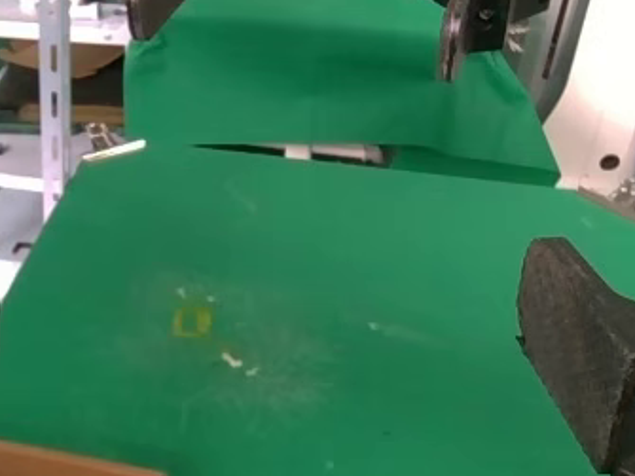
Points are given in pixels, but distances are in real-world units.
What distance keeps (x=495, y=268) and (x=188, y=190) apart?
0.308 m

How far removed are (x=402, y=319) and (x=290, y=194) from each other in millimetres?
203

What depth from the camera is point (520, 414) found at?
65.0cm

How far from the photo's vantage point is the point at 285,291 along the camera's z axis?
2.392 feet

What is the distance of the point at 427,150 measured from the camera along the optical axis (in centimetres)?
145.7

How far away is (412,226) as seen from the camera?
83.4cm

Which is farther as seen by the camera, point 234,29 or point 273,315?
point 234,29

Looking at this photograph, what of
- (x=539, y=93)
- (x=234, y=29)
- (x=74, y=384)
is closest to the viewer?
(x=74, y=384)

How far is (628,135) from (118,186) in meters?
1.454

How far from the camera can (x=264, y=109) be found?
4.532 ft

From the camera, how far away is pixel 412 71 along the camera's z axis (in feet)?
4.481

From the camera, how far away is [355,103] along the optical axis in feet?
4.555

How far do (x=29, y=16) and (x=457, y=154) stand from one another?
0.823 metres

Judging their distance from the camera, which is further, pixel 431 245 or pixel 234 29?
pixel 234 29

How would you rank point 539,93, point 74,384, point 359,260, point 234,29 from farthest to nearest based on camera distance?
point 539,93 → point 234,29 → point 359,260 → point 74,384

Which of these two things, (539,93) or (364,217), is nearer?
(364,217)

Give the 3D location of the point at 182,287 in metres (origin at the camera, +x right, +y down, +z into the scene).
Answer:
(-0.119, 0.043, 0.714)

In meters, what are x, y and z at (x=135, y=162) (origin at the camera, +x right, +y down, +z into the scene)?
(-0.198, -0.082, 0.873)

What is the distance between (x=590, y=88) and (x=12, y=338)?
158.2cm

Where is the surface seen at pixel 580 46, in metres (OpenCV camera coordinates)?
(0.560, -0.416, 1.864)

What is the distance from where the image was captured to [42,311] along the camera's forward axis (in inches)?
26.27

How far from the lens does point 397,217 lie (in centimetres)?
84.7

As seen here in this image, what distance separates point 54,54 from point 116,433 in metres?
0.379
